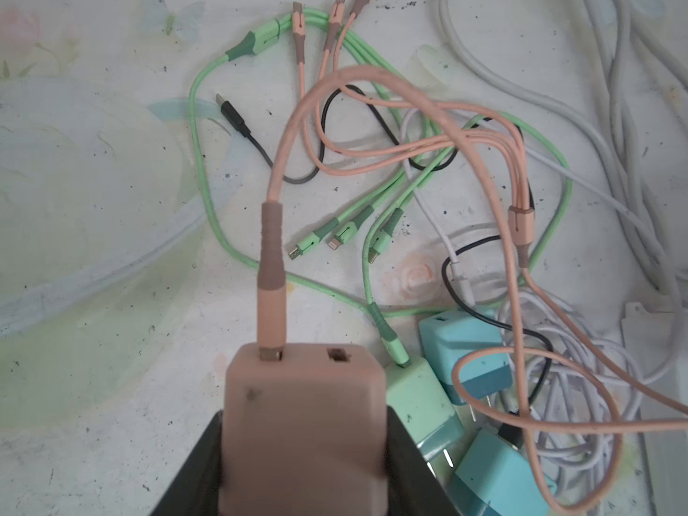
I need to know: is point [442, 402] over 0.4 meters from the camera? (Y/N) N
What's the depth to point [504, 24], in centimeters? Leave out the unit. 26.7
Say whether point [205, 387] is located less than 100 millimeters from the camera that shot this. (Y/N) N
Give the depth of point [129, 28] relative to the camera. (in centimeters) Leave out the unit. 19.0
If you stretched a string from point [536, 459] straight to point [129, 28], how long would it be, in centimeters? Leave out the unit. 35.4
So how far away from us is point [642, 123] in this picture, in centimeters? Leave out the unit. 29.0
